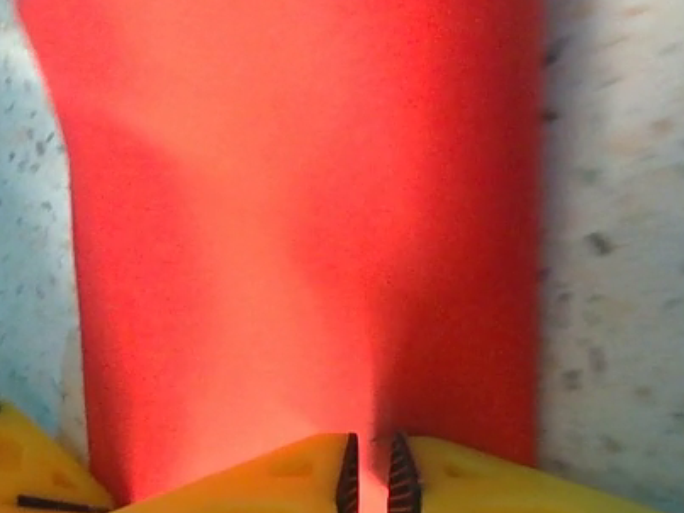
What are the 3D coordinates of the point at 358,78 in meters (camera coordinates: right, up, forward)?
(0.002, 0.022, 0.081)

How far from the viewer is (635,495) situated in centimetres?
7.5

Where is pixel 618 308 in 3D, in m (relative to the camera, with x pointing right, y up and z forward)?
(0.030, -0.006, 0.071)

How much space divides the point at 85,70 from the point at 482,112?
0.08 meters

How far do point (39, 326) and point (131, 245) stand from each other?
47 mm

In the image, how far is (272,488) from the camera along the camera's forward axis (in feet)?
0.24

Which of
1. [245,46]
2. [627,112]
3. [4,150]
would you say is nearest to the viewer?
[627,112]

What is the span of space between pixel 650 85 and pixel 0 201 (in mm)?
136

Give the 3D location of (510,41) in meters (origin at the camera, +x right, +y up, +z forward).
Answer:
(0.018, 0.023, 0.070)

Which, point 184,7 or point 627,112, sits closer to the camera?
point 627,112

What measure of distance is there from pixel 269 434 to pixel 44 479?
62 millimetres

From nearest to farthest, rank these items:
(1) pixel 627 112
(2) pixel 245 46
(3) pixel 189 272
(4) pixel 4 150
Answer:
(1) pixel 627 112
(2) pixel 245 46
(3) pixel 189 272
(4) pixel 4 150

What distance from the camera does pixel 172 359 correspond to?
0.12 m

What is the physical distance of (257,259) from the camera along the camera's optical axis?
10.1 cm

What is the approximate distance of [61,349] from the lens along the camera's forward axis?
0.484 feet

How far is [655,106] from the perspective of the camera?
0.209 feet

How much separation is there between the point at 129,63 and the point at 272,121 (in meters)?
0.03

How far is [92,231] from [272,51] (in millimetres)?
59

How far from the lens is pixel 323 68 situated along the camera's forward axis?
84 mm

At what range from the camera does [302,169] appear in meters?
0.09

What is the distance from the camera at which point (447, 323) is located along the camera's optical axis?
0.08 m

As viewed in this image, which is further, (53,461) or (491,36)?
(53,461)

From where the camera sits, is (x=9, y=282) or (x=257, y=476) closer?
(x=257, y=476)
